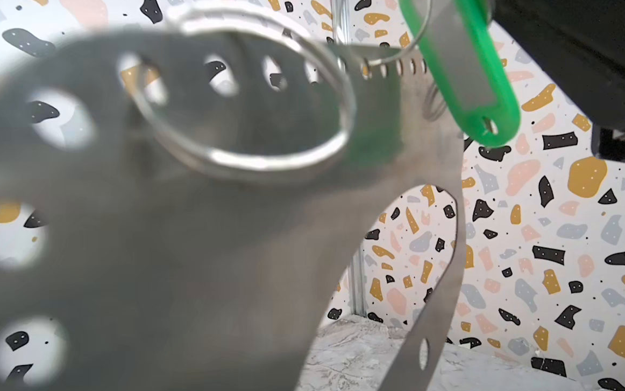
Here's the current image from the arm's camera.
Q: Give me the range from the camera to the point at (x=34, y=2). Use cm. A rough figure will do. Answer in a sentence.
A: The depth of the point at (x=34, y=2) is 53 cm.
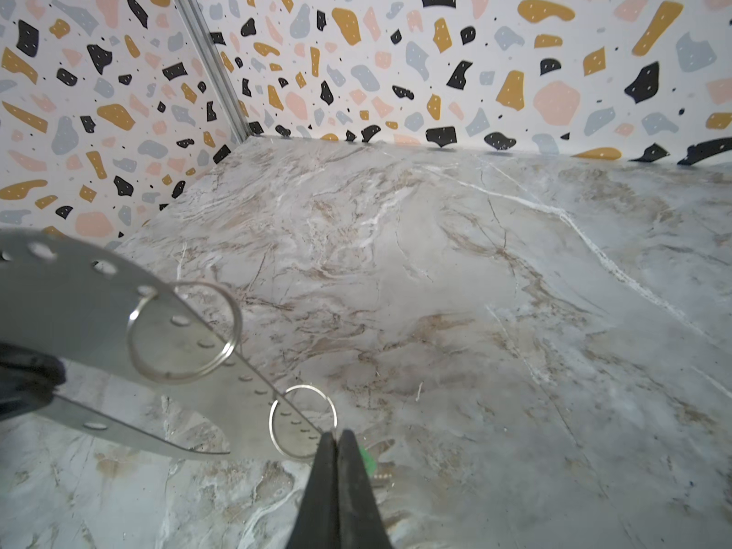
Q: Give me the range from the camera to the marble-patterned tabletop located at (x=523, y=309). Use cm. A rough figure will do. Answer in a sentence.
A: The depth of the marble-patterned tabletop located at (x=523, y=309) is 34 cm.
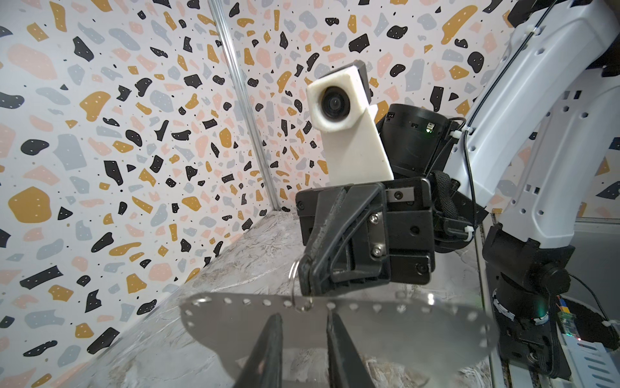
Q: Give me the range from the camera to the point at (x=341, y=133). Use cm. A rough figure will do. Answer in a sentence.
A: The depth of the point at (x=341, y=133) is 16 cm.
